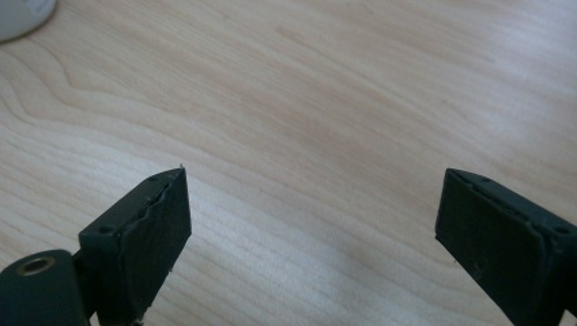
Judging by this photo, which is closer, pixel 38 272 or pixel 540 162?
pixel 38 272

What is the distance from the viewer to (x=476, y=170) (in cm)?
16.1

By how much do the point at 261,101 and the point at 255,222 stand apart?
0.071 meters

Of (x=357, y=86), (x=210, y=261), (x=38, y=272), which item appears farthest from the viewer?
(x=357, y=86)

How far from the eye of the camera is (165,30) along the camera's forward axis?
189mm

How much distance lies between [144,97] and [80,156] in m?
0.045

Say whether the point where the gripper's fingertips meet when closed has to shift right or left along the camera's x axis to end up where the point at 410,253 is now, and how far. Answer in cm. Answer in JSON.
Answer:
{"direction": "right", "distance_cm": 4.8}

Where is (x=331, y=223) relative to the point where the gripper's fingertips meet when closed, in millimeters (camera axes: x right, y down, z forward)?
(12, 22, 27)

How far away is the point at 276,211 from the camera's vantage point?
14.0 cm

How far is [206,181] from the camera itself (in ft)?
0.470

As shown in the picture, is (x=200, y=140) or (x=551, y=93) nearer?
(x=200, y=140)

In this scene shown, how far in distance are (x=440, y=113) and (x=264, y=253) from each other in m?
0.132

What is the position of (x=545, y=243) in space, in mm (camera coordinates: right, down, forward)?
(52, 16, 59)

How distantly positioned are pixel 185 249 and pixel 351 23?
183 mm

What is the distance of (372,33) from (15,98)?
0.710 feet

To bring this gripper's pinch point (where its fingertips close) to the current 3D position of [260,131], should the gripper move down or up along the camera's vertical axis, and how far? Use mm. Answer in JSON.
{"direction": "up", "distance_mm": 24}

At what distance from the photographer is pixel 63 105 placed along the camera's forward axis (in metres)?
0.156

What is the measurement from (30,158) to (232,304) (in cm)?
11.8

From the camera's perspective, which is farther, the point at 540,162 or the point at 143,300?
the point at 540,162

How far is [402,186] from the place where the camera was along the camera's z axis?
0.499ft

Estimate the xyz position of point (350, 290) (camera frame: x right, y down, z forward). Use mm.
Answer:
(27, 55, 127)

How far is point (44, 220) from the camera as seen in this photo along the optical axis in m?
0.127

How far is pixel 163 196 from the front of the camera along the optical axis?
0.077m

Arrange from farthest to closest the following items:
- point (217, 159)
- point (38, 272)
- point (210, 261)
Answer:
point (217, 159) > point (210, 261) > point (38, 272)

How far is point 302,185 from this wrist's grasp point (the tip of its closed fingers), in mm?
35

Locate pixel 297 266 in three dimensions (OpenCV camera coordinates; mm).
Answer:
(4, 46, 129)

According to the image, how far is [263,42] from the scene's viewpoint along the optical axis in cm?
19.2
